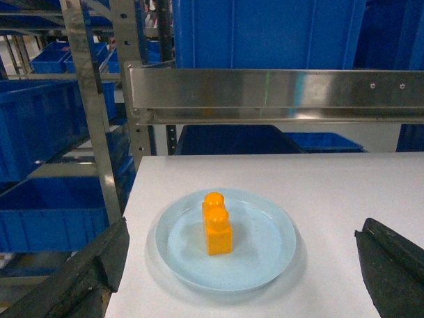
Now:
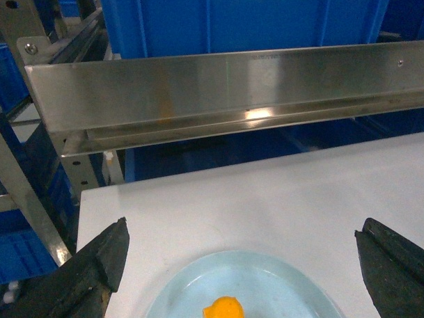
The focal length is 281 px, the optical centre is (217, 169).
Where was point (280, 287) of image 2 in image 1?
[258, 214]
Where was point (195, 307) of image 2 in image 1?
[199, 214]
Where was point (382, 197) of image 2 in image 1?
[358, 183]
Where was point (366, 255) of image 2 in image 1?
on the gripper
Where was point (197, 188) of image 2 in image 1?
[218, 163]
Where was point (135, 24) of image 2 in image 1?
[190, 49]
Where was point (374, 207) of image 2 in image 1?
[349, 187]
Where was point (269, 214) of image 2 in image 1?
[265, 181]
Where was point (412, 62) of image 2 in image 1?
[382, 85]
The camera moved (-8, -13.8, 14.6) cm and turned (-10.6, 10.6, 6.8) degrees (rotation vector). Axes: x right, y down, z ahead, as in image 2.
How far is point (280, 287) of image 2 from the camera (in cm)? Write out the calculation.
Match in image 1: (258, 214)
Lens distortion: small
Without the rotation = (258, 214) rotated by (10.6, -10.6, -6.8) degrees = (207, 159)
Disparity in y = 159 - 287 = -128 px
Pixels from centre = 159 - 169 = -10 px
Depth = (focal length * move down - pixels from centre * move ahead) / disparity = (281 * (-13.8) - (-10) * 14.6) / (-128) = (-3877.8 - (-146)) / (-128) = -3731.8 / (-128) = 29.2 cm
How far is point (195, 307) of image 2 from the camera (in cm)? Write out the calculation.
Match in image 1: (199, 214)
Lens distortion: small
Without the rotation = (199, 214) rotated by (10.6, -10.6, -6.8) degrees = (149, 167)
Disparity in y = 167 - 307 = -140 px
Pixels from centre = 167 - 169 = -2 px
Depth = (focal length * move down - pixels from centre * move ahead) / disparity = (281 * (-13.8) - (-2) * 14.6) / (-140) = (-3877.8 - (-29.2)) / (-140) = -3848.6 / (-140) = 27.5 cm
